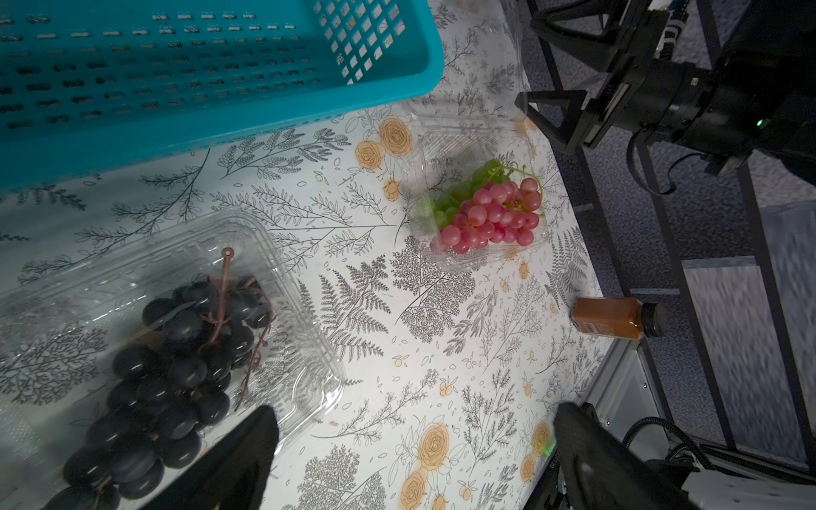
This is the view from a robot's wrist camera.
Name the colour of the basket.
Teal blue
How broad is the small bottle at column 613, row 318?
Approximately 5.3 cm.
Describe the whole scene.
A table covered with a plant-and-flower patterned cloth holds a teal plastic basket, a clear container of dark grapes, and a smaller clear container of red and green grapes. A small bottle of orange-brown contents with a black cap lies near the table's right edge. A black robot arm with a gripper reaches in from the upper right, and grey tiled flooring shows beyond the table.
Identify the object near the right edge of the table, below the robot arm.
It is a small bottle with a black cap.
